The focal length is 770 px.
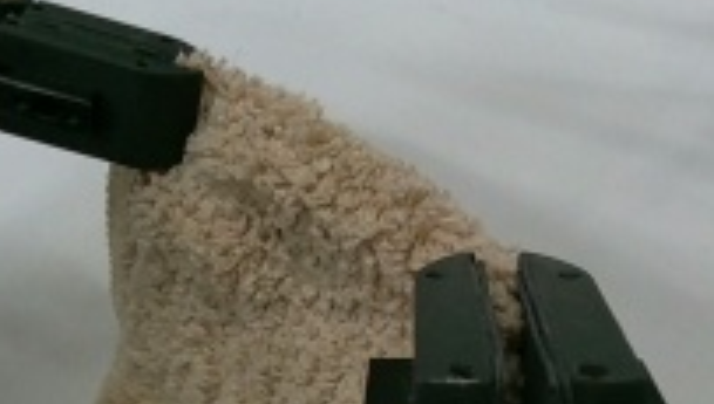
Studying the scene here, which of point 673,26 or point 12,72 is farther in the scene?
point 673,26

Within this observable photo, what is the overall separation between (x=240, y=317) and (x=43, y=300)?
150 millimetres

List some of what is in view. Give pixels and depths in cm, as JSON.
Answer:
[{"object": "towel", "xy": [251, 303], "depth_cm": 17.0}]

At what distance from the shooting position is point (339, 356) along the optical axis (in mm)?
157

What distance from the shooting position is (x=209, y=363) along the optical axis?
17.9 cm

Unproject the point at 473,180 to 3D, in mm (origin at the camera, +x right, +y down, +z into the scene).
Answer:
(40, -7, 259)

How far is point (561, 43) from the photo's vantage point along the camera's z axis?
296mm

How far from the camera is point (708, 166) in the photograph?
9.00 inches

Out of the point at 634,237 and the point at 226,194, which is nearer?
the point at 226,194

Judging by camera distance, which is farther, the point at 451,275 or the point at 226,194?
the point at 226,194

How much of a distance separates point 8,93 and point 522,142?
0.535 feet

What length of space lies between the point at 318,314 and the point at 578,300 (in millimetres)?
80

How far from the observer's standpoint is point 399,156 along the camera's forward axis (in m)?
0.28

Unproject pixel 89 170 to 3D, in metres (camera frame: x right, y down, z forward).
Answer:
(-0.114, -0.013, 0.343)

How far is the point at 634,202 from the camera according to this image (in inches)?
9.00

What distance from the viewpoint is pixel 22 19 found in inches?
6.65

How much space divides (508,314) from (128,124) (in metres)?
0.10

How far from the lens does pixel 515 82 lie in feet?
0.95
